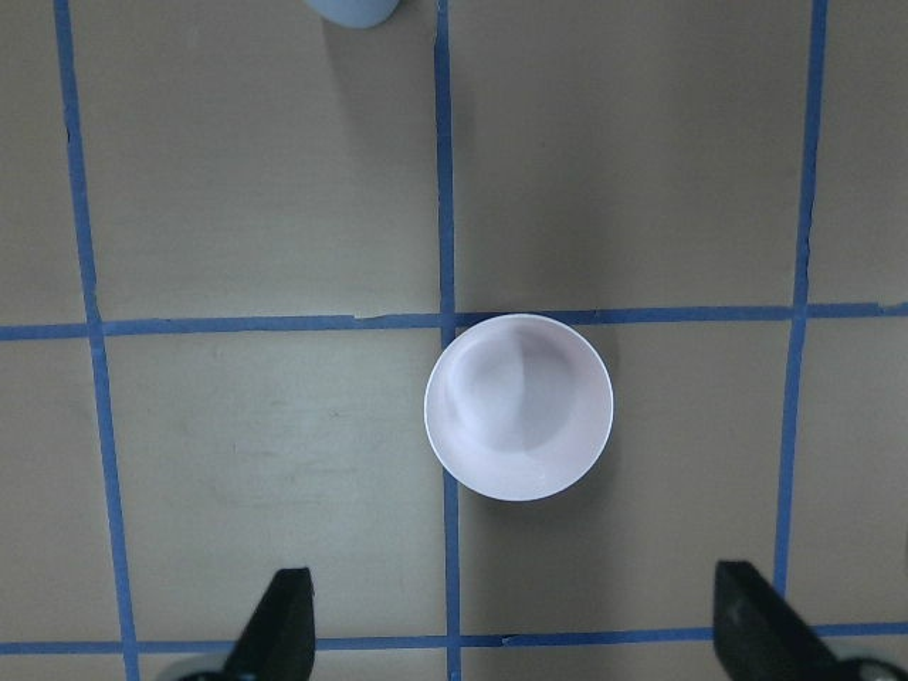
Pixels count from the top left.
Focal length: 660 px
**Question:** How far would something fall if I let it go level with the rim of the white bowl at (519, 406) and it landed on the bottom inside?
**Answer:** approx. 4.2 centimetres

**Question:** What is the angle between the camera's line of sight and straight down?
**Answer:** approx. 9 degrees

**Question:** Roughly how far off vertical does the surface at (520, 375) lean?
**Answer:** approx. 88 degrees

